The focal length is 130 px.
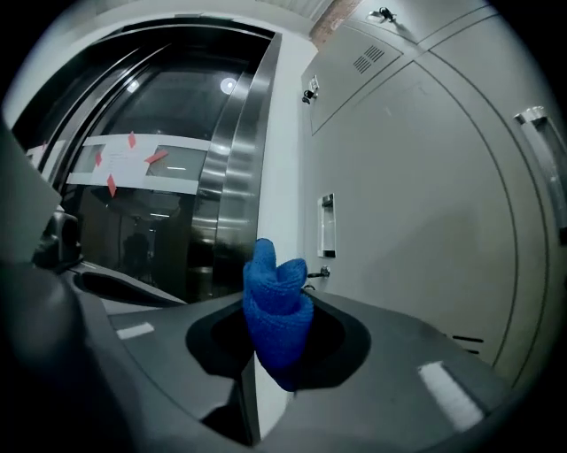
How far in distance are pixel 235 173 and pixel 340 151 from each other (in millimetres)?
202

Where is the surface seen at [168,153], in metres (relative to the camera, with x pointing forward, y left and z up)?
(0.378, 0.433, 0.268)

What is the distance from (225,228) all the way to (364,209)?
220 mm

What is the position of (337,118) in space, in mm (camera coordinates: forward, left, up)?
(212, -107, 210)

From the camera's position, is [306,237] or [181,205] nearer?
[306,237]

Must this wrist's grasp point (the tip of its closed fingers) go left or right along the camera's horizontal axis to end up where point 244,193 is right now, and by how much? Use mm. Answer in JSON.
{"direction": "left", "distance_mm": 68}

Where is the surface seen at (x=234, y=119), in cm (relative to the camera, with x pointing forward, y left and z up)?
(49.8, 22.3, 47.5)

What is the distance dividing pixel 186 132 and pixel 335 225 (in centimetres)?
64.7

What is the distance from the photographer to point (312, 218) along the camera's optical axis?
26.0 cm

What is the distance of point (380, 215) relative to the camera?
13.5 cm

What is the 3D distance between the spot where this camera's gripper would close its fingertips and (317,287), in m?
0.14

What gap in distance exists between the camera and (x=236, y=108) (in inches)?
20.18

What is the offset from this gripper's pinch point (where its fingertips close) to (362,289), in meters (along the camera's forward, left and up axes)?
(0.034, -0.104, -0.028)

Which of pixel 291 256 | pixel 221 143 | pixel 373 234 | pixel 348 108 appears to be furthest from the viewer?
pixel 221 143

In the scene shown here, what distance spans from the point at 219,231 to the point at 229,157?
15.3 cm

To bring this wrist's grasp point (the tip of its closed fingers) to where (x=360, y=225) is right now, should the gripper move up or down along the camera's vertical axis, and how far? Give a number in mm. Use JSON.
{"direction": "up", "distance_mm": 52}

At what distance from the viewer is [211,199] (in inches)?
16.61

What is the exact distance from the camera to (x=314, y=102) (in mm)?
294

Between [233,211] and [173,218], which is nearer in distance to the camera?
[233,211]

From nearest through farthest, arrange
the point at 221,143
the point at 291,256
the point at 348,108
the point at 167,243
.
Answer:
the point at 348,108, the point at 291,256, the point at 167,243, the point at 221,143

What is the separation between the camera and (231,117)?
496mm

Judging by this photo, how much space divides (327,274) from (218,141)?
0.59 metres

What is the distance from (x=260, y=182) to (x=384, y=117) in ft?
0.79

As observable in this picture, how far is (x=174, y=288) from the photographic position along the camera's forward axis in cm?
33.5

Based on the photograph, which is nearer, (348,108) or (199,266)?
(348,108)

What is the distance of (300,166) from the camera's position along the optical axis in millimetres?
342

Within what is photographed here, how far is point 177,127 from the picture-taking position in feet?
1.30
